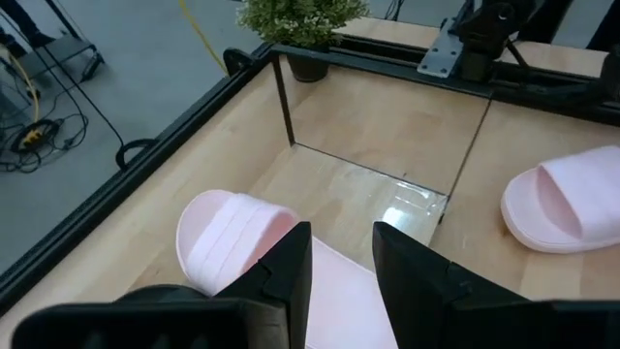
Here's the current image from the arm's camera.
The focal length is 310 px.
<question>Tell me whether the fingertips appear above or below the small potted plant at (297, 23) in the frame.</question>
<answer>In the frame, the fingertips are below the small potted plant at (297, 23).</answer>
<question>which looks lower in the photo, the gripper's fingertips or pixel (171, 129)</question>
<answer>The gripper's fingertips are lower in the photo.</answer>
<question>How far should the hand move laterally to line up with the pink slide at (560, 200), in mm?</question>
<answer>Measured sideways from the fingers, the position of the pink slide at (560, 200) is 250 millimetres right.</answer>
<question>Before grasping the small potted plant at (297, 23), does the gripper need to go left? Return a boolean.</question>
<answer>true</answer>
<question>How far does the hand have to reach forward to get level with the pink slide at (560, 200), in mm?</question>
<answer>The along-axis distance from the fingertips to the pink slide at (560, 200) works out to 203 millimetres.</answer>
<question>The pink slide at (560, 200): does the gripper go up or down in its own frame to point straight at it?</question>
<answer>To aim directly at the pink slide at (560, 200), the end effector must shift, in its own frame, down.</answer>
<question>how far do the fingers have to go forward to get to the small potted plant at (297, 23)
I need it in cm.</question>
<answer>The approach depth from the fingertips to the small potted plant at (297, 23) is about 37.6 centimetres.</answer>
